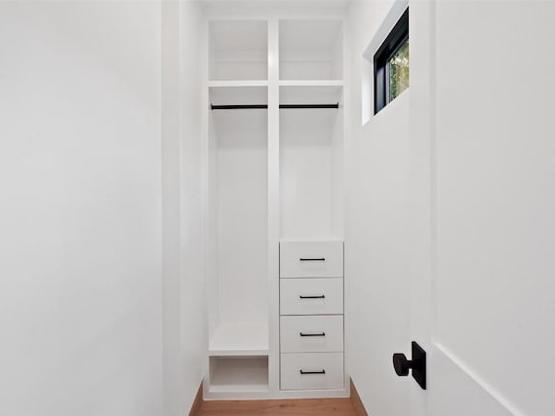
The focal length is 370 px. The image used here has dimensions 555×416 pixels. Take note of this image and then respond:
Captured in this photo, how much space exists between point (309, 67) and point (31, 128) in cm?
247

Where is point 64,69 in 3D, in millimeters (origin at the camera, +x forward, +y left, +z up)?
(929, 536, 349)

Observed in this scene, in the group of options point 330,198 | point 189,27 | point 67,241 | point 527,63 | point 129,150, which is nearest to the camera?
point 527,63

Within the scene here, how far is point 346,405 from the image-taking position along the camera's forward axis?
2369 millimetres

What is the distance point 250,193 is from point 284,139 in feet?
1.65

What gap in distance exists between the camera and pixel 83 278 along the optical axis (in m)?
1.02

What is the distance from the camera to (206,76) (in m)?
2.45

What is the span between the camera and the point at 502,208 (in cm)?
51

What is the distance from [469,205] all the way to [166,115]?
1511 mm

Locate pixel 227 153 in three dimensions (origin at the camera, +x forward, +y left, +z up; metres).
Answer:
(2.92, 0.39, 0.43)

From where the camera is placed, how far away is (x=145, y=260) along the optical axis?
1.53 m

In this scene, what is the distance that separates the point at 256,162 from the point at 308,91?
0.67 metres

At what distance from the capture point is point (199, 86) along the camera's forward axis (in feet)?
7.76

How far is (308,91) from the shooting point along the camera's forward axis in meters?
2.72

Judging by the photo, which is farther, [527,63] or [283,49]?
[283,49]

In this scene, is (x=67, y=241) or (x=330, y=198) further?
(x=330, y=198)

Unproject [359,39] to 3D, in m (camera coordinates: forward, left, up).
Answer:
(2.18, -0.48, 0.98)

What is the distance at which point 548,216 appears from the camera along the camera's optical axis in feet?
1.42

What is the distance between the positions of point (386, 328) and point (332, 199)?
1.40 meters

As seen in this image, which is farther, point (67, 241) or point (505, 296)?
point (67, 241)

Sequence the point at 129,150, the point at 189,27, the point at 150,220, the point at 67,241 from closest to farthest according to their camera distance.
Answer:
1. the point at 67,241
2. the point at 129,150
3. the point at 150,220
4. the point at 189,27

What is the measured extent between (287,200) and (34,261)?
88.8 inches

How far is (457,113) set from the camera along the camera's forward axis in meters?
0.63
